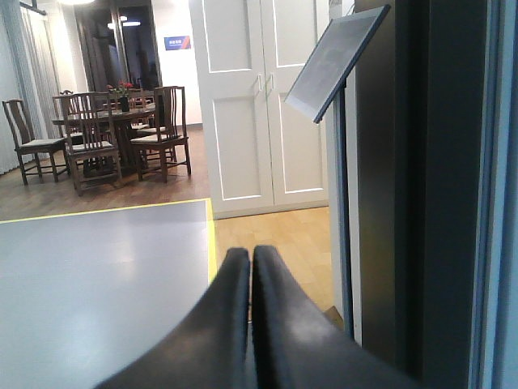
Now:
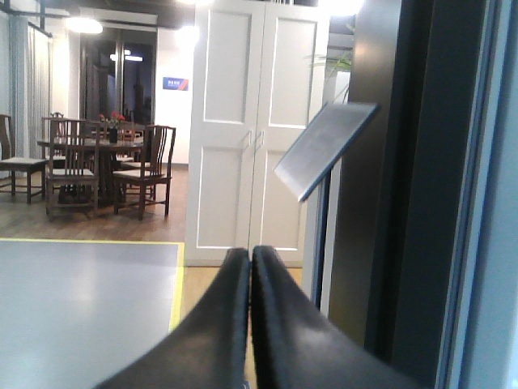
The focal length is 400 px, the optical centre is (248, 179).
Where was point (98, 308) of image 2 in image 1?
[139, 268]
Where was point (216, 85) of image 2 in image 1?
[217, 33]
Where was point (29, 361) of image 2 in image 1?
[83, 322]
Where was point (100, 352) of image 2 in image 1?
[147, 306]
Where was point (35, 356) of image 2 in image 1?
[88, 318]
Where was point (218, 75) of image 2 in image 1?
[217, 22]
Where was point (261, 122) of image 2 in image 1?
[269, 65]
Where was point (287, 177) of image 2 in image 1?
[300, 103]
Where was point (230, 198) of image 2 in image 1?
[248, 148]
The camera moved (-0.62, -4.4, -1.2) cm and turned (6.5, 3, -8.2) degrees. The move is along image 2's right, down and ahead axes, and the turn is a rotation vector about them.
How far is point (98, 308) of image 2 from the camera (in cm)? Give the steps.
In image 1: (139, 268)
Lens distortion: small
With the camera's turn undone = (139, 268) rotated by (-6.5, -3, 8.2) degrees = (97, 300)
Shift in y = 300 - 308 = -8 px, too small to triangulate
Depth by eye ≈ 218.8 cm
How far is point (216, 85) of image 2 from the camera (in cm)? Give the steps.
In image 1: (217, 33)
Lens distortion: small
With the camera's turn undone = (217, 33) rotated by (-6.5, -3, 8.2) degrees = (215, 78)
Shift in y = 78 - 85 = -7 px, too small to triangulate
Depth by eye ≈ 266.3 cm
